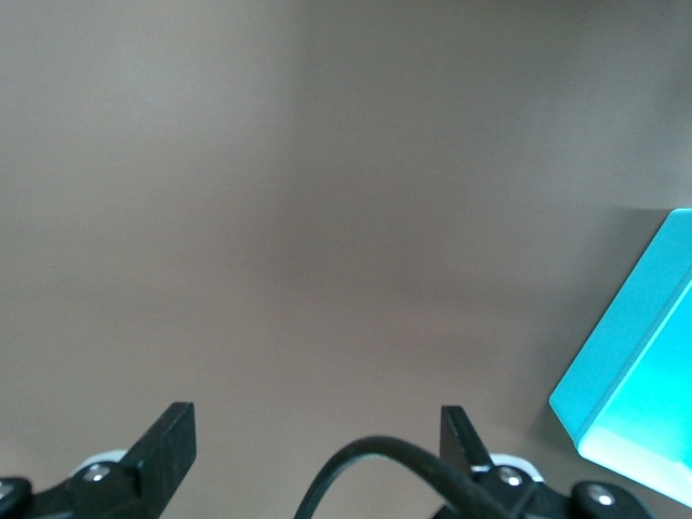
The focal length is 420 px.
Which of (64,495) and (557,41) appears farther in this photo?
(557,41)

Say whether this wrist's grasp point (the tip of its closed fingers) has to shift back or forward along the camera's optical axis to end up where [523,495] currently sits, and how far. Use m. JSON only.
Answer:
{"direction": "back", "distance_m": 0.066}

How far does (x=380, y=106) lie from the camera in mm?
424

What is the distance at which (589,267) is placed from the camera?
472 millimetres

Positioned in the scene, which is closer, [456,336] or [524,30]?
[524,30]

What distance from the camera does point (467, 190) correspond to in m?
0.450

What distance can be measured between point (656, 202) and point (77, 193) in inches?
24.93

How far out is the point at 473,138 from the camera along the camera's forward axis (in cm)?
43.5

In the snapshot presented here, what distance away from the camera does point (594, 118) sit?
42.8 cm

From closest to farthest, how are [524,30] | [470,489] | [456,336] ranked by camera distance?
1. [470,489]
2. [524,30]
3. [456,336]

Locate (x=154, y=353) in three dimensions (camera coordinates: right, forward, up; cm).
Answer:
(-23.5, 50.3, -11.1)

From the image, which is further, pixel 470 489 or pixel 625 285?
pixel 625 285

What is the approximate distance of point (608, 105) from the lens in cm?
42.5

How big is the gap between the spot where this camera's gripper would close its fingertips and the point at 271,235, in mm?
321

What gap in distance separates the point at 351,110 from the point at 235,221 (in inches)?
6.76

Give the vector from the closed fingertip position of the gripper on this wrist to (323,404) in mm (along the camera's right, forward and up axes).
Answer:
(-20, 355, -119)

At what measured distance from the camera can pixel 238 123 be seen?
0.432m

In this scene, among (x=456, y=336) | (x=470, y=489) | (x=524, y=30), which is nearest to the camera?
(x=470, y=489)

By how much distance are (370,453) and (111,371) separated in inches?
19.21

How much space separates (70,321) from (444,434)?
1.661 ft

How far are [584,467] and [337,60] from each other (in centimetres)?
58.2

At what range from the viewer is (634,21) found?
405 millimetres

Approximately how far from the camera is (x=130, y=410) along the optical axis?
523 millimetres

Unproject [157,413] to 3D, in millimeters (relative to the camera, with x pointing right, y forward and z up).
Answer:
(-242, 526, -193)

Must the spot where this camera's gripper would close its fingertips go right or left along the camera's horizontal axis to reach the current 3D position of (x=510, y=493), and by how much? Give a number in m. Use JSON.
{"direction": "right", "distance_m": 0.049}

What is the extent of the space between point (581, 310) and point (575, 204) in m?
0.126

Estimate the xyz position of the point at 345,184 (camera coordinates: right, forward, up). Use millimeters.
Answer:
(-4, 447, 82)
